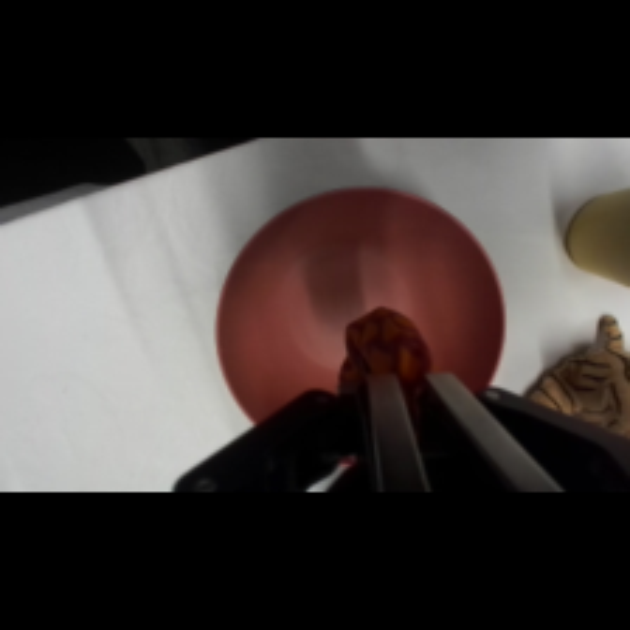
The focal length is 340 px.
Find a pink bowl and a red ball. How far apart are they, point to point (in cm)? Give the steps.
Pink bowl: at (302, 316), depth ≈ 26.2 cm
Red ball: at (383, 344), depth ≈ 13.8 cm
Gap across the image ≈ 4.0 cm
Depth gap = 26.2 - 13.8 = 12.4 cm
Distance = √(gap across the image² + depth gap²) = √(4.0² + 12.4²) = 13.0 cm
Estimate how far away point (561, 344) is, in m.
0.27
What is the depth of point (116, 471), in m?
0.30
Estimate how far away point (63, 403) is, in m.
0.28
